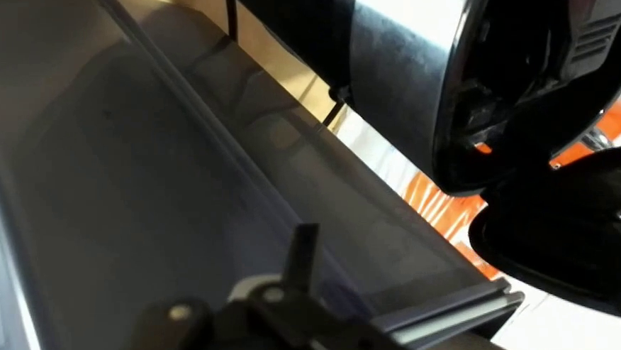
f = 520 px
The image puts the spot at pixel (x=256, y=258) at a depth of 20.6 centimetres.
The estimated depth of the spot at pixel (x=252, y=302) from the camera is 11.3 centimetres.
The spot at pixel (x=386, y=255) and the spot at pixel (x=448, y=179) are 5.2 centimetres apart.
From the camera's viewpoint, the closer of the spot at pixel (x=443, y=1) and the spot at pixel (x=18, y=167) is the spot at pixel (x=443, y=1).
